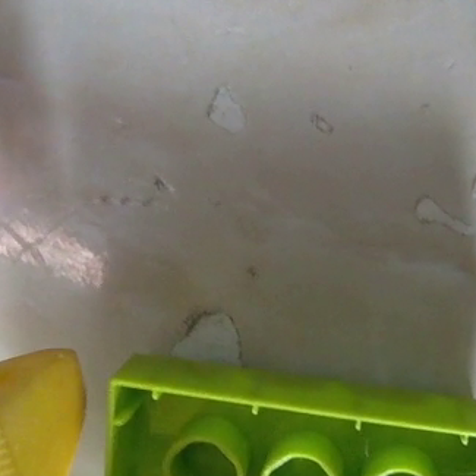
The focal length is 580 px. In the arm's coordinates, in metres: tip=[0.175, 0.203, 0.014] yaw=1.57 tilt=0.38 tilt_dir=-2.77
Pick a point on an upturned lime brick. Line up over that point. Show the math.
Upturned lime brick: at (309, 448)
Going straight down, the gripper lands at: (320, 379)
Offset right in the picture ≈ -0.001 m
Offset up in the picture ≈ -0.010 m
Picture right, in the arm's axes = (cos(yaw), sin(yaw)) = (cos(1.57), sin(1.57)) = (0.001, 1.000)
Picture up, in the arm's axes = (-sin(yaw), cos(yaw)) = (-1.000, 0.001)
Move = offset right × picture right + offset up × picture up = -0.001 × (0.001, 1.000) + (-0.010) × (-1.000, 0.001) = (0.010, -0.001) m
New position = tip + move = (0.175, 0.203) + (0.010, -0.001) = (0.185, 0.202) m
Distance to move = √(0.010² + (-0.001)²) = 0.010 m
Already lined up (within 0.02 m)? 0.010 < 0.02, so yes
